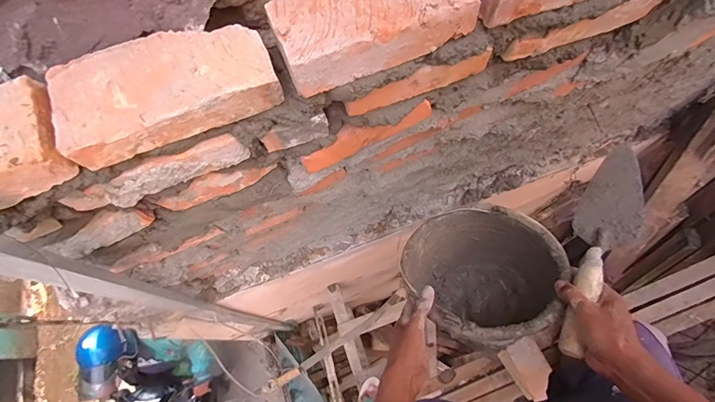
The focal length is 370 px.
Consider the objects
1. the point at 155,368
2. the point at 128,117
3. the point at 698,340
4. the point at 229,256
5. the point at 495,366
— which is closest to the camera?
the point at 128,117

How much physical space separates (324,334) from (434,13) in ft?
4.435

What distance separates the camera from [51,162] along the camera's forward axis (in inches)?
11.96

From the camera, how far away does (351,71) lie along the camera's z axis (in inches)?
13.29

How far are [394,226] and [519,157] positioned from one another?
0.989 ft

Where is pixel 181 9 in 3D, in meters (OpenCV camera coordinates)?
(-0.155, -0.168, 0.325)

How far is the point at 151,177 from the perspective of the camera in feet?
1.189

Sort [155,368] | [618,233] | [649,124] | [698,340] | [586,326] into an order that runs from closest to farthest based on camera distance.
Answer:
1. [586,326]
2. [618,233]
3. [649,124]
4. [698,340]
5. [155,368]

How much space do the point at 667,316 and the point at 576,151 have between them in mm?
591

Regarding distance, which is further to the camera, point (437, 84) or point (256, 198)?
point (256, 198)

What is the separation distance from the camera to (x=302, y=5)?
33.0cm

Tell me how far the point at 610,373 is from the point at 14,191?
649 millimetres

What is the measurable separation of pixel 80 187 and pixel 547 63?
0.501m

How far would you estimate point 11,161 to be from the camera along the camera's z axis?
11.38 inches

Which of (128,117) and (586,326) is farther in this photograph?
(586,326)

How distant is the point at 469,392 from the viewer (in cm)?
116.9

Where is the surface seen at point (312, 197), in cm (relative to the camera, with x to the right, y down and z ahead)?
(-6.6, -0.5, 54.8)

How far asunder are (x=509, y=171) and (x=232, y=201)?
2.141 ft

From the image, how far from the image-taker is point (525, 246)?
70.5 centimetres

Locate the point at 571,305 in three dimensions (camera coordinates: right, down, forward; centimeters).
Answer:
(28.7, 13.9, 49.5)

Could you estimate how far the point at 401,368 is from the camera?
1.680ft

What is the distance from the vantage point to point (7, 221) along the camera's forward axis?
34.1cm

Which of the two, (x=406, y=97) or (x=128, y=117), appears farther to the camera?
(x=406, y=97)
